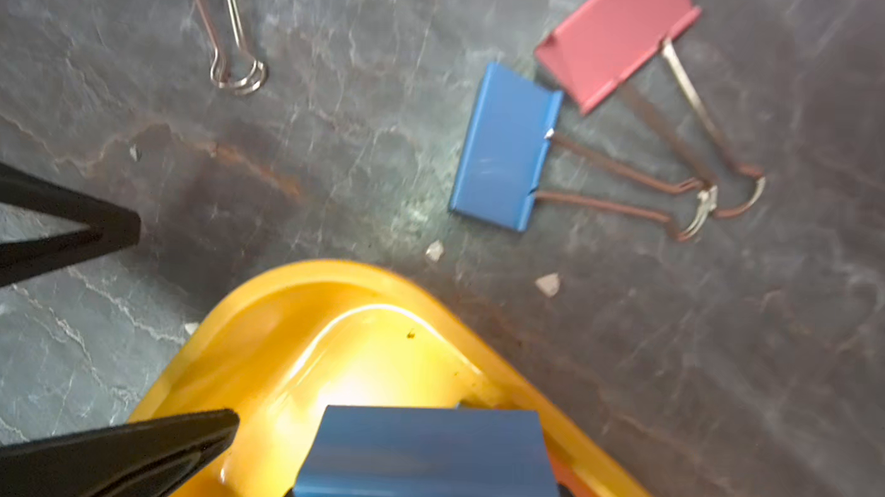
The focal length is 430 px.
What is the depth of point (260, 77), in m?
0.19
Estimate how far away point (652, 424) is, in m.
0.17
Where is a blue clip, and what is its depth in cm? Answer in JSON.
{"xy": [517, 108], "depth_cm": 15.4}
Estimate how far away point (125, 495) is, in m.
0.12
